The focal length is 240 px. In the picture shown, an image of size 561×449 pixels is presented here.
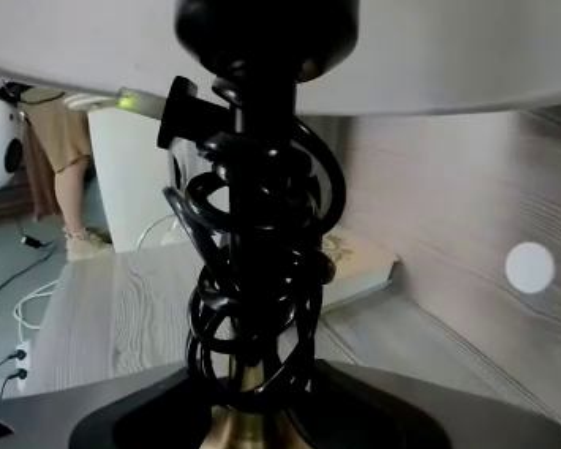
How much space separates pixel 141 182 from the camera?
79.0cm

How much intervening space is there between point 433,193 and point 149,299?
0.376 m

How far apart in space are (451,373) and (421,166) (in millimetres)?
241

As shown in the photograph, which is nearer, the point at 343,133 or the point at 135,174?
the point at 343,133

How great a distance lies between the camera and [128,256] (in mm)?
345

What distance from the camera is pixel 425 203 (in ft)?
0.909

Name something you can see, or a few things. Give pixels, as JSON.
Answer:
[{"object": "coiled cord", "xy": [252, 231]}, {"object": "lamp", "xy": [255, 296]}]

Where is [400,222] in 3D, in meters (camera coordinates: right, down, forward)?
(0.166, -0.004, 0.314)

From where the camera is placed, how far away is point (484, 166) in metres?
0.207

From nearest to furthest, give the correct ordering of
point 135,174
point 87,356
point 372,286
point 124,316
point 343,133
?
1. point 87,356
2. point 124,316
3. point 372,286
4. point 343,133
5. point 135,174

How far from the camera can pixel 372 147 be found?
13.30 inches

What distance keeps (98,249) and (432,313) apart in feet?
4.529

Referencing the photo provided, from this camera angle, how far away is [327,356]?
220mm

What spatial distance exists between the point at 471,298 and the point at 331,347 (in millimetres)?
176

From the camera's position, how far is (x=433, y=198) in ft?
0.876

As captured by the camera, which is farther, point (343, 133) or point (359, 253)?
point (343, 133)

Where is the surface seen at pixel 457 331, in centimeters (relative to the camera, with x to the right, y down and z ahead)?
(22.4, 13.0, 24.7)

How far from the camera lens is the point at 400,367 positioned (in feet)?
0.683
